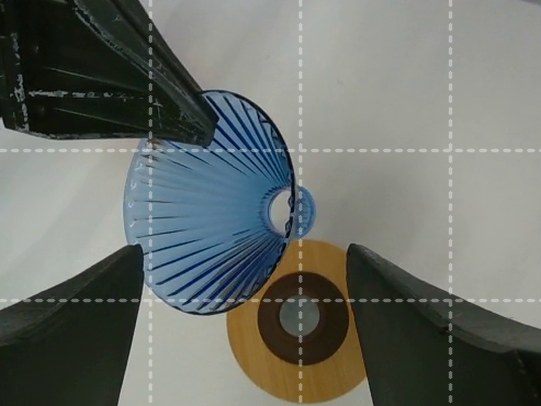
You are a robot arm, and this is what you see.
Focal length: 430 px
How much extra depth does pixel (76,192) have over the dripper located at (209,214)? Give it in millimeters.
338
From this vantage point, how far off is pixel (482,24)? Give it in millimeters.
492
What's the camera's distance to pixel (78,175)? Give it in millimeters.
564
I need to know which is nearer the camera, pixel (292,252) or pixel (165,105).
pixel (165,105)
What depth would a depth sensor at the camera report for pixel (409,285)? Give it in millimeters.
103
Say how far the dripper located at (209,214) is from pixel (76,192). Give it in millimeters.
407
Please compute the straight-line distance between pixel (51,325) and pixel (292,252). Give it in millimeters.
270
